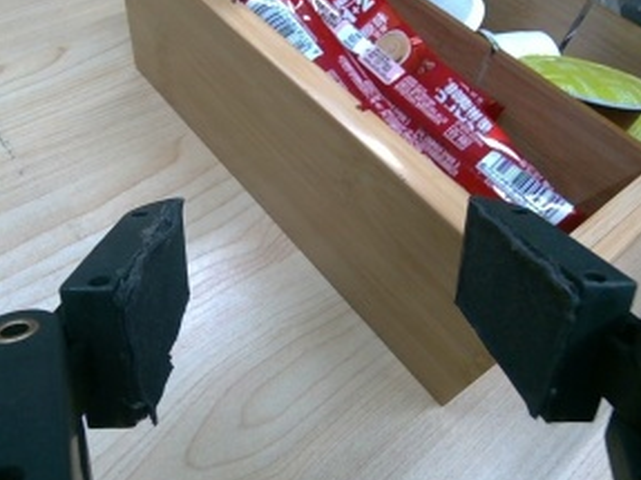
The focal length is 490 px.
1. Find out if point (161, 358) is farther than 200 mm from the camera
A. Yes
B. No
B.
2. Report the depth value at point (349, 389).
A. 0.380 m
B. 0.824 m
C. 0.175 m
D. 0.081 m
C.
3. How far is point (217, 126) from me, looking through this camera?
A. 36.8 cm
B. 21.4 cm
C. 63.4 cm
B.
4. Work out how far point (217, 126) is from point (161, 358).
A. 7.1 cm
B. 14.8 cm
B.
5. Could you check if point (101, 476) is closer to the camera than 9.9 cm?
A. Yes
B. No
B.
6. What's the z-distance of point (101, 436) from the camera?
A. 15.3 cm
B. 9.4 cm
A.
